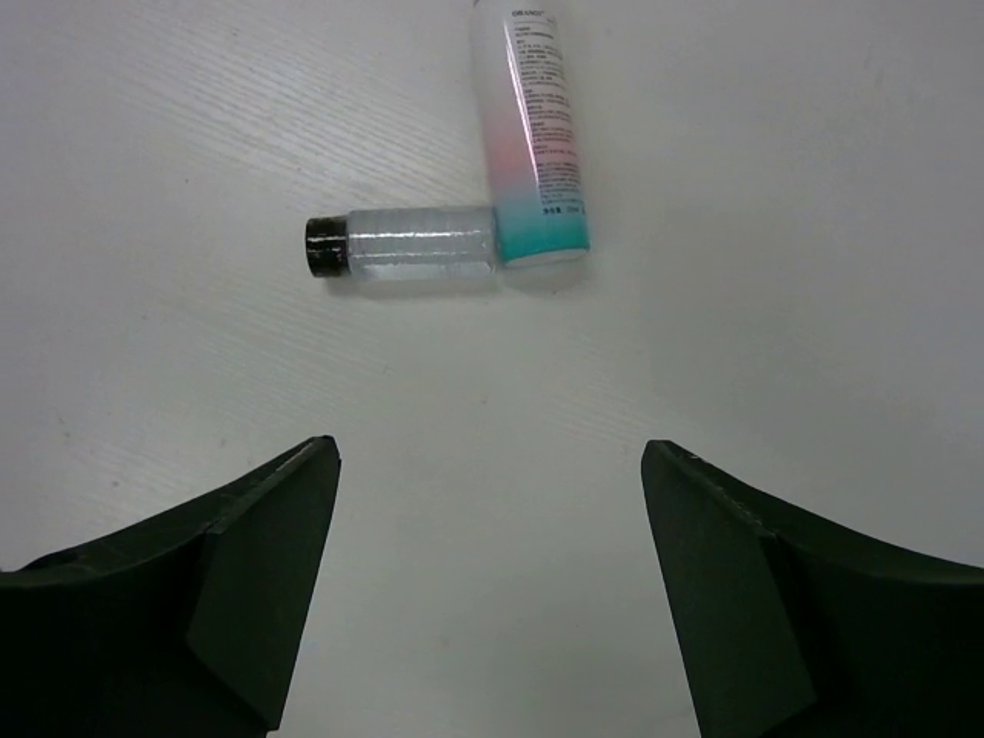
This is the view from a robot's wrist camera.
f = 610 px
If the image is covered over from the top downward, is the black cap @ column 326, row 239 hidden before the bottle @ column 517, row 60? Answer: no
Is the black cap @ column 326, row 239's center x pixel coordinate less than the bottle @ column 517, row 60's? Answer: yes
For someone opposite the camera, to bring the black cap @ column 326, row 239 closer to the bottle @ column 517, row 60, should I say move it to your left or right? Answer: left
